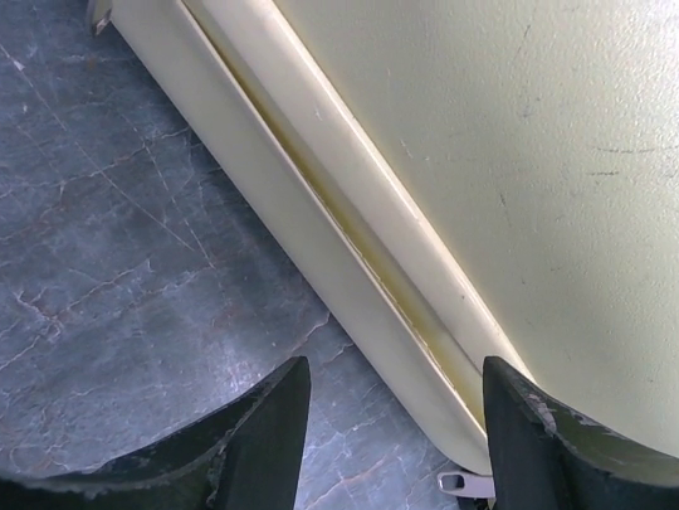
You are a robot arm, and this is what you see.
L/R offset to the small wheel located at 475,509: right 2.2 inches
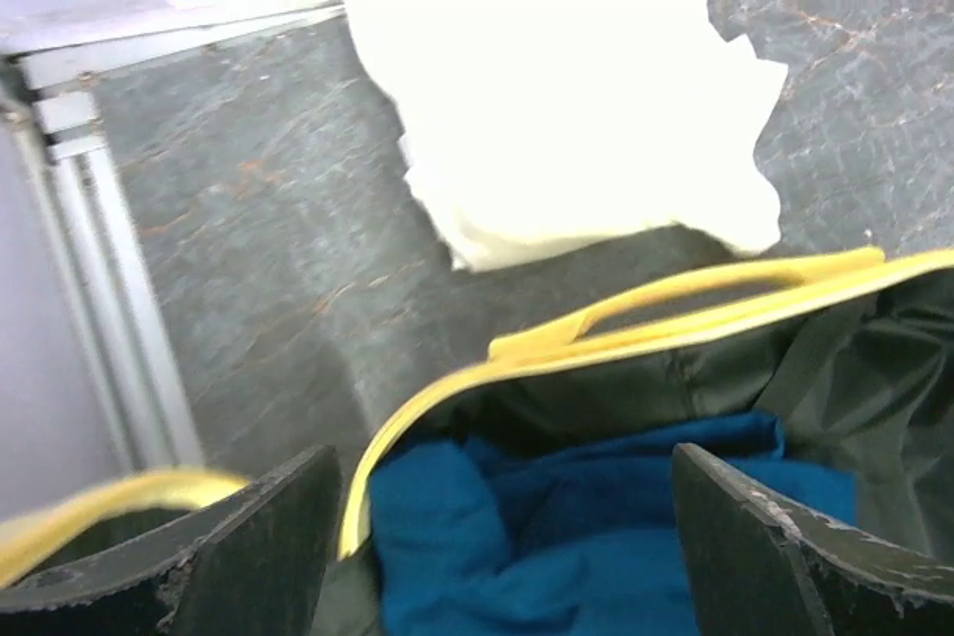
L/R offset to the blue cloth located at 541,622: right 0.7 inches
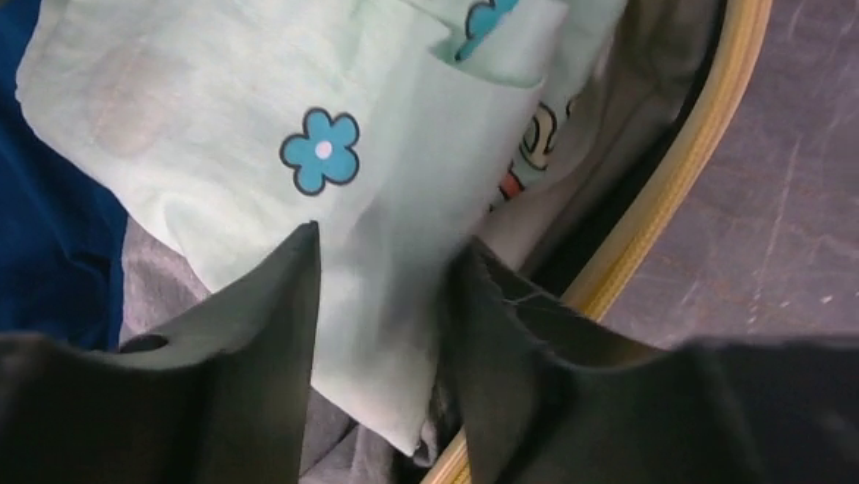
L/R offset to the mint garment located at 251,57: left 1.5 inches
